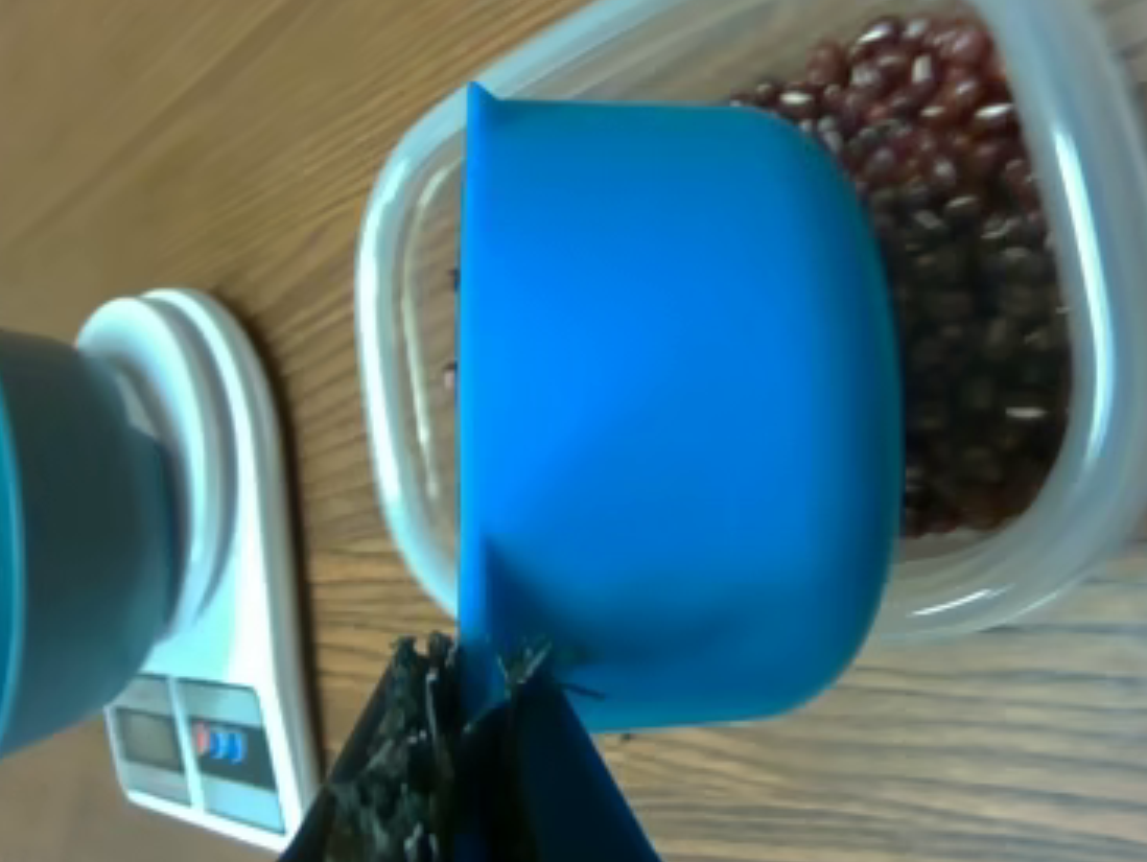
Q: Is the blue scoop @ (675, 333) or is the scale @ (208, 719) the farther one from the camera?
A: scale
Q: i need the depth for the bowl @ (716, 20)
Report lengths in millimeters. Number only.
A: 178
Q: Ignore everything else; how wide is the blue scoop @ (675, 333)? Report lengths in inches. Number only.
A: 1.8
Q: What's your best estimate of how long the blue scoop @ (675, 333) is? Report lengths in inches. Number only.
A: 2.8
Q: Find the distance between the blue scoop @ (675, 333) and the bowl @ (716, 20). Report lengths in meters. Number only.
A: 0.096
